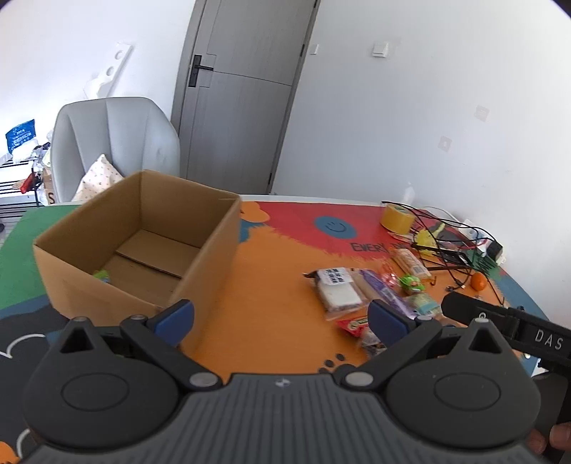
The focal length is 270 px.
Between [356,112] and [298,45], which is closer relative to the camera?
[356,112]

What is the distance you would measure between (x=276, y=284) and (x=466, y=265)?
1.603ft

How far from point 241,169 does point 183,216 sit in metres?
1.784

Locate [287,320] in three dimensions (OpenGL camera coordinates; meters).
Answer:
(0.007, -0.098, -0.311)

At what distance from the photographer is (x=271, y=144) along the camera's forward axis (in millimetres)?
2021

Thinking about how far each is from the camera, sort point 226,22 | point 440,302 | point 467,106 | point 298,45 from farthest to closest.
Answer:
1. point 298,45
2. point 226,22
3. point 467,106
4. point 440,302

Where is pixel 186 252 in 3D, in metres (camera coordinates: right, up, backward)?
(-0.135, -0.018, -0.360)

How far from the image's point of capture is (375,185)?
118.9 centimetres

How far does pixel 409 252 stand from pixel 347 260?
14.1cm

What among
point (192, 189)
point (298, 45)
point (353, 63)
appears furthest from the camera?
point (298, 45)

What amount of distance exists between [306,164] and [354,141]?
493mm

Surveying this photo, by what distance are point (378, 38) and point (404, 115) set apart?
506 millimetres

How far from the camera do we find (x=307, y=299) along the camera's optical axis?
0.351m

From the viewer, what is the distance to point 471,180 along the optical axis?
74.5cm

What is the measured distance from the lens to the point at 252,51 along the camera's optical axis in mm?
1524

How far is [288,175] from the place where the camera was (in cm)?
196.6

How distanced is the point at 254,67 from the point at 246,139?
56.1 cm

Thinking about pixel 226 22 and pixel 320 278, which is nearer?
pixel 320 278

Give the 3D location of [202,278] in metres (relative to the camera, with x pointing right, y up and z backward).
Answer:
(-0.070, -0.034, -0.227)

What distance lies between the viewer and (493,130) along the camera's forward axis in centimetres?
63.1

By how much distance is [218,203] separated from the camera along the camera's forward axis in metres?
0.338

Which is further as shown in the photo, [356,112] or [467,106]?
[356,112]

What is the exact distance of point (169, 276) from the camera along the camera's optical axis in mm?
315
